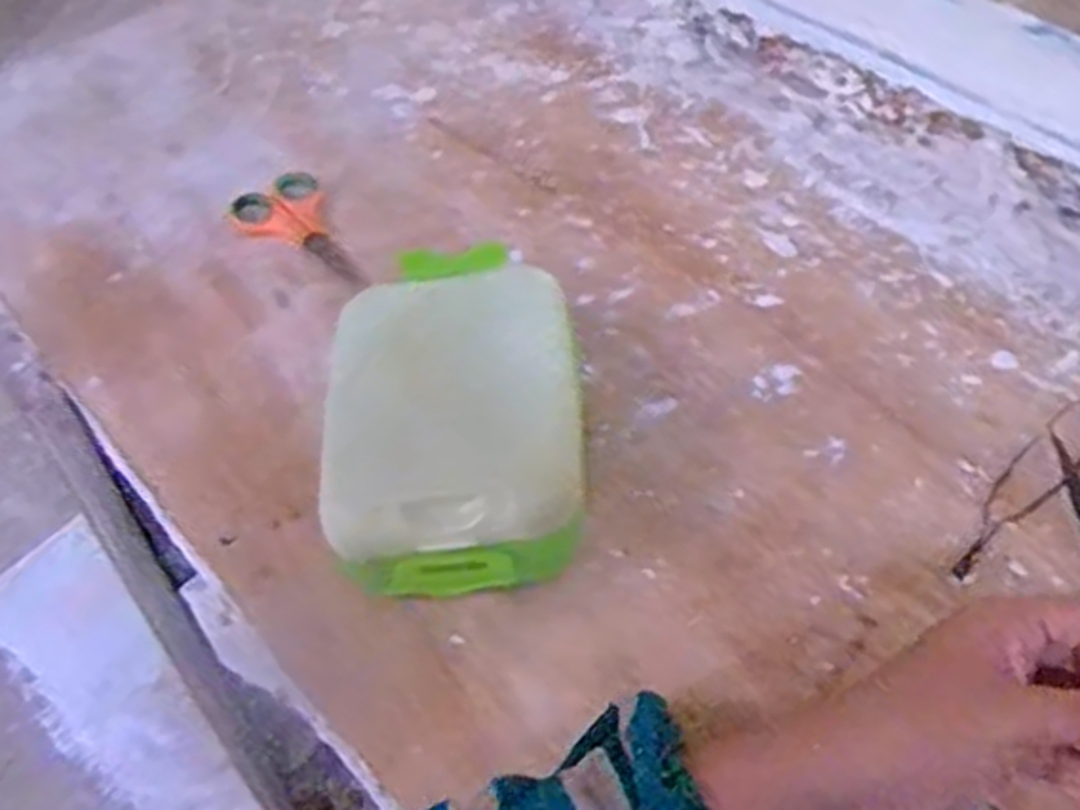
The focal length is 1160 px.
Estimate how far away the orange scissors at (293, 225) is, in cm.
68.9
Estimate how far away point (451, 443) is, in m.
0.514
